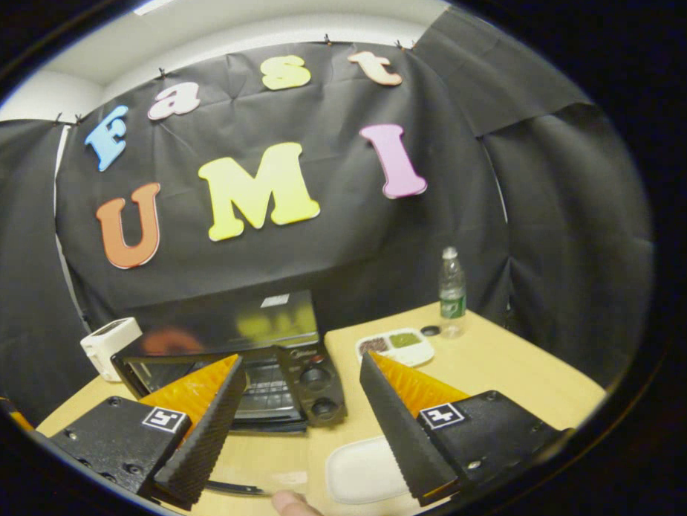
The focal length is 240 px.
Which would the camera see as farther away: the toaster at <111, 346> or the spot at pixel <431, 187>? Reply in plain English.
I'd go with the spot at pixel <431, 187>.
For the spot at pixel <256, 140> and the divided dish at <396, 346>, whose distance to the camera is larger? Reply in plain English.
That's the spot at pixel <256, 140>.
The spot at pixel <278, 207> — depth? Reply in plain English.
Depth: 0.720 metres.
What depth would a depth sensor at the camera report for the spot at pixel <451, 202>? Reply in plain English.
The depth is 0.815 metres.
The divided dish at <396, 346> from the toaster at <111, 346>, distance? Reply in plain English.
~0.845 metres
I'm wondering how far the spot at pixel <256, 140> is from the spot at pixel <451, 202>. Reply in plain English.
About 0.736 metres.
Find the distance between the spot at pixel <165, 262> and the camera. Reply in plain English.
About 0.635 metres from the camera.
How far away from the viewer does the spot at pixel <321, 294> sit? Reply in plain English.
Roughly 0.752 metres.
